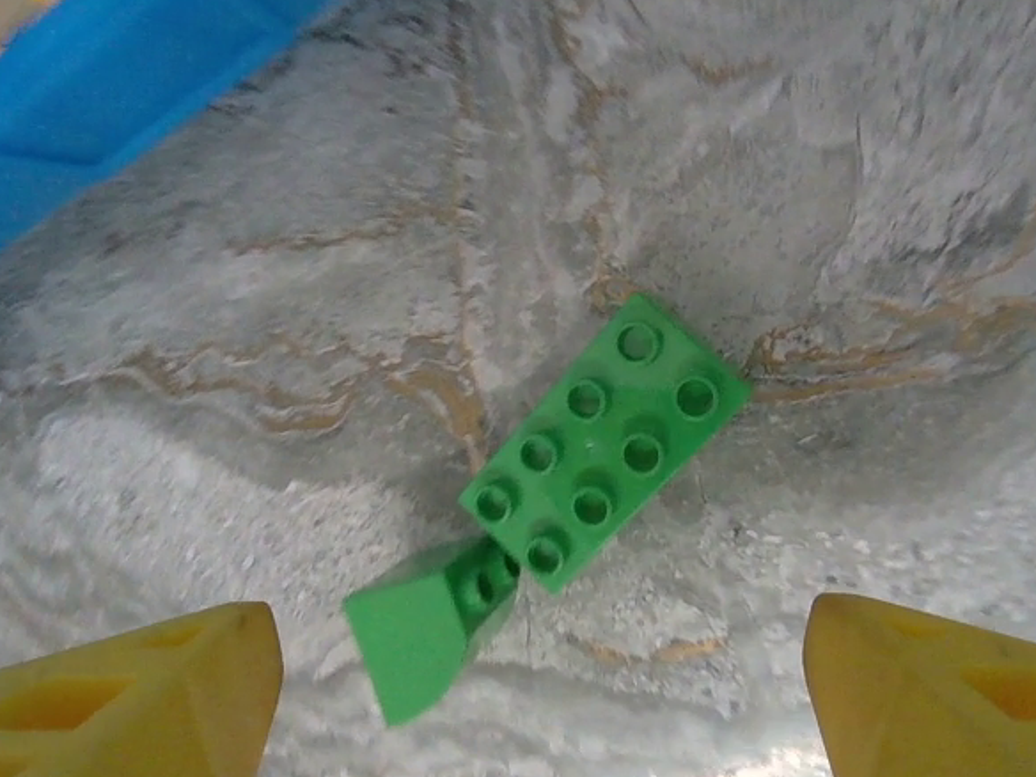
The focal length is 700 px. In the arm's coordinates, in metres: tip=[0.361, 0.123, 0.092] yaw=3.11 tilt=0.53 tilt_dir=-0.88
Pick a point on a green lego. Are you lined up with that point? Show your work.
Green lego: at (646, 396)
Going straight down, the gripper lands at: (659, 503)
Gap right in the picture ~ 0.002 m
Gap up in the picture ~ 0.027 m
Picture right, in the arm's axes = (cos(yaw), sin(yaw)) = (cos(3.11), sin(3.11)) = (-1.000, 0.032)
Picture up, in the arm's axes = (-sin(yaw), cos(yaw)) = (-0.032, -1.000)
Move = gap right * picture right + gap up * picture up = 0.002 * (-1.000, 0.032) + 0.027 * (-0.032, -1.000) = (-0.003, -0.027) m
Target = tip + move = (0.361, 0.123) + (-0.003, -0.027) = (0.358, 0.096) m
Distance to move = sqrt((-0.003)**2 + (-0.027)**2) = 0.027 m
Lined up (within 0.02 m)? 0.027 >= 0.02, so no
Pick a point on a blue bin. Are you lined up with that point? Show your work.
Blue bin: at (169, 23)
Going straight down, the gripper lands at: (659, 503)
Gap right in the picture ~ -0.088 m
Gap up in the picture ~ 0.106 m
Picture right, in the arm's axes = (cos(yaw), sin(yaw)) = (cos(3.11), sin(3.11)) = (-1.000, 0.032)
Picture up, in the arm's axes = (-sin(yaw), cos(yaw)) = (-0.032, -1.000)
Move = gap right * picture right + gap up * picture up = -0.088 * (-1.000, 0.032) + 0.106 * (-0.032, -1.000) = (0.085, -0.109) m
Target = tip + move = (0.361, 0.123) + (0.085, -0.109) = (0.446, 0.014) m
Distance to move = sqrt(0.085**2 + (-0.109)**2) = 0.138 m
Lined up (within 0.02 m)? 0.138 >= 0.02, so no
